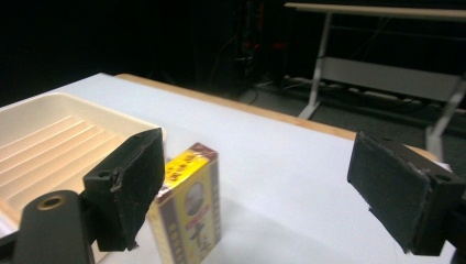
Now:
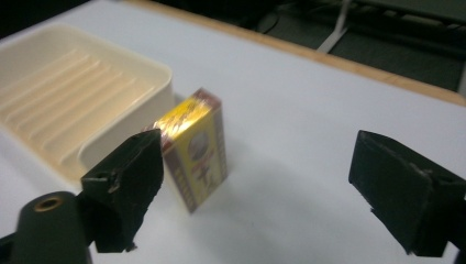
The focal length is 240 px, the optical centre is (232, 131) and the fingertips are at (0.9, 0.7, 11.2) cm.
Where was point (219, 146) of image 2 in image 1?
[213, 202]
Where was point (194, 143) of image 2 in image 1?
[191, 196]
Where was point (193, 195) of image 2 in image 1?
[186, 258]
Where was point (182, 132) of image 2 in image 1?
[180, 183]
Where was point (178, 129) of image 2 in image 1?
[176, 180]
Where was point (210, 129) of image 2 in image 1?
[206, 181]
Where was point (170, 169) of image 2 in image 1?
[165, 225]
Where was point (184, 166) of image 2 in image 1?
[179, 222]
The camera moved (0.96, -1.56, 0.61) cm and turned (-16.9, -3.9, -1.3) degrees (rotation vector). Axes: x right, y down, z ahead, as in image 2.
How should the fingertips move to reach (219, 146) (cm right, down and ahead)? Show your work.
Same point in image 1: (213, 202)
Lens distortion: small
Without the rotation = (213, 202) rotated by (16.9, 3.9, 1.3) degrees = (229, 129)
Disparity in y = 129 − 146 = -17 px
Pixels from centre = 129 − 131 = -2 px
Depth = (focal length × move down − pixels from centre × move ahead) / disparity = (240 × (-1.56) − (-2) × 0.61) / (-17) = (-374.4 − (-1.22)) / (-17) = -373.18 / (-17) = 22.0 cm
Right of the camera = (x − centre x) × depth / focal length = (219 − 232) × 22.0 / 240 = -1.2 cm
Down from the camera = (y − centre y) × depth / focal length = (146 − 131) × 22.0 / 240 = 1.4 cm
Offset = (right, down, depth) − fingertips = (-1.2, 1.4, 22.0) − (0.9, 0.7, 11.2) = (-2.1, 0.7, 10.8) cm
Between the fingers? no
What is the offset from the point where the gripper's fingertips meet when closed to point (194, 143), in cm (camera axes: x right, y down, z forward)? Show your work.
Same point in image 1: (191, 196)
Lens distortion: small
Without the rotation = (191, 196) rotated by (16.9, 3.9, 1.3) degrees = (208, 123)
Disparity in y = 123 − 143 = -20 px
Pixels from centre = 123 − 131 = -8 px
Depth = (focal length × move down − pixels from centre × move ahead) / disparity = (240 × (-1.56) − (-8) × 0.61) / (-20) = (-374.4 − (-4.88)) / (-20) = -369.52 / (-20) = 18.5 cm
Right of the camera = (x − centre x) × depth / focal length = (194 − 232) × 18.5 / 240 = -2.9 cm
Down from the camera = (y − centre y) × depth / focal length = (143 − 131) × 18.5 / 240 = 0.9 cm
Offset = (right, down, depth) − fingertips = (-2.9, 0.9, 18.5) − (0.9, 0.7, 11.2) = (-3.8, 0.2, 7.3) cm
Between the fingers? no
